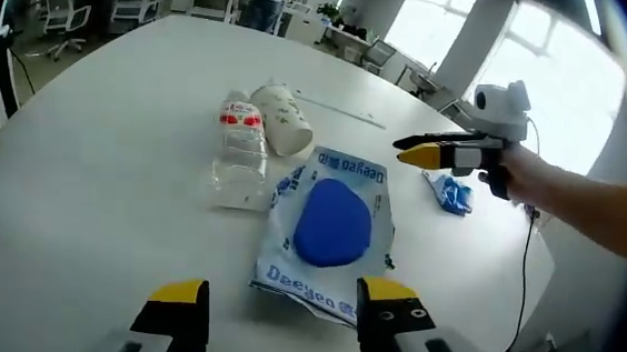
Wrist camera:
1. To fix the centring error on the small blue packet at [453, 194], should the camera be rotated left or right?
Right.
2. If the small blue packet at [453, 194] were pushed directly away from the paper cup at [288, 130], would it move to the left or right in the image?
Right.
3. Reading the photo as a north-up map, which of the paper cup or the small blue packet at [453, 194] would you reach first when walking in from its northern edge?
The paper cup.
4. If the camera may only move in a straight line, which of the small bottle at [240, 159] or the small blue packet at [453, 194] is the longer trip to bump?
The small blue packet.
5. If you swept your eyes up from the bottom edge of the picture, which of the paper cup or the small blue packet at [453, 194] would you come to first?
The small blue packet.
